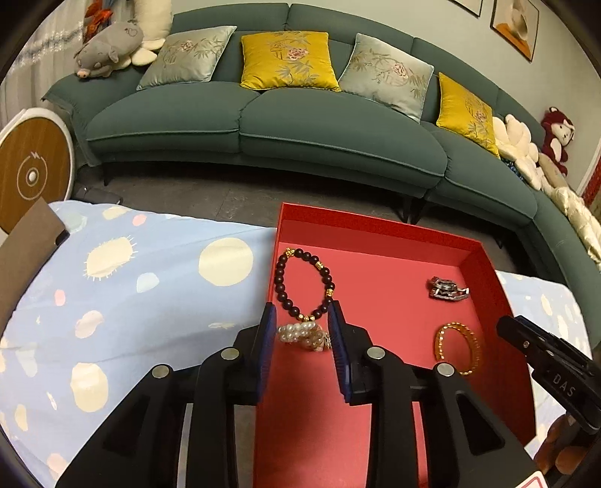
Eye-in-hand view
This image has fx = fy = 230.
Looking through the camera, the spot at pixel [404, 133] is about 65 centimeters away.
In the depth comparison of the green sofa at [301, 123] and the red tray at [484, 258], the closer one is the red tray.
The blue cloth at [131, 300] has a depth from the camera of 16 centimeters.
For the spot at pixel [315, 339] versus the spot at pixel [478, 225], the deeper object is the spot at pixel [478, 225].
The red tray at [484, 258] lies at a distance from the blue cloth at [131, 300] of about 36 centimeters.
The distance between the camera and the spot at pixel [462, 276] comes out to 24 centimeters.
